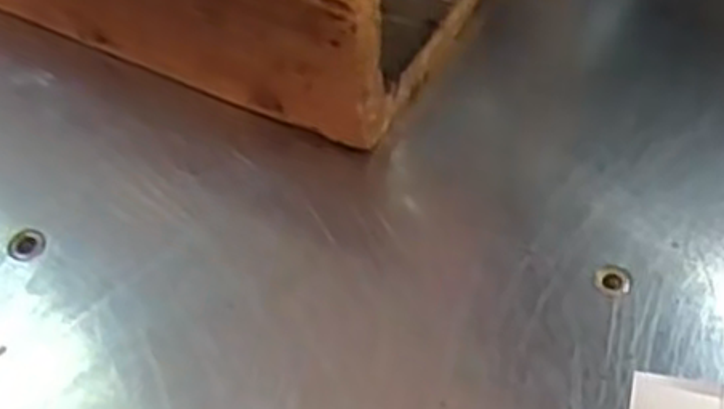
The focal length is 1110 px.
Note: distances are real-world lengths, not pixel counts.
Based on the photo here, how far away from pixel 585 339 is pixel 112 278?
0.21 metres

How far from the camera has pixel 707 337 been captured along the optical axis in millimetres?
464

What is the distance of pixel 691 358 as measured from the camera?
0.46 metres

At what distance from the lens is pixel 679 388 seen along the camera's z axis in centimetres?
45.2

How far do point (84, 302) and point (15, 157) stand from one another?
0.09 metres

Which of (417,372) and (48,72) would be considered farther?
(48,72)

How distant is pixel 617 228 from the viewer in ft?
1.65

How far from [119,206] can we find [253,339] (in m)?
0.10

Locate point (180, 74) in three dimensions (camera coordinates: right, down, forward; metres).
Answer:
(-0.090, -0.064, 0.554)

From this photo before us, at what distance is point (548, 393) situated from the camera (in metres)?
0.45

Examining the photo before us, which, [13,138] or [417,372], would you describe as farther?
[13,138]

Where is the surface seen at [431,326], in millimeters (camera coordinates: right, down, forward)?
(30, 53, 479)

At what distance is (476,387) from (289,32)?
173mm

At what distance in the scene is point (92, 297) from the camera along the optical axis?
494mm

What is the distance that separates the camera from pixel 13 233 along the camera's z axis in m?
0.52

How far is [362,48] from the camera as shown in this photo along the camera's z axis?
1.561 ft

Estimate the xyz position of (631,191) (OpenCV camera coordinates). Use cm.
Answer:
(12.5, -0.6, 51.5)

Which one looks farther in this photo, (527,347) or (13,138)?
(13,138)

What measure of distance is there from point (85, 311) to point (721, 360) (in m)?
0.27

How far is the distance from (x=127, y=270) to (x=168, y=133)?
0.252 ft

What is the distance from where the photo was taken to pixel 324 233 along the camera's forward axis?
51.2 cm
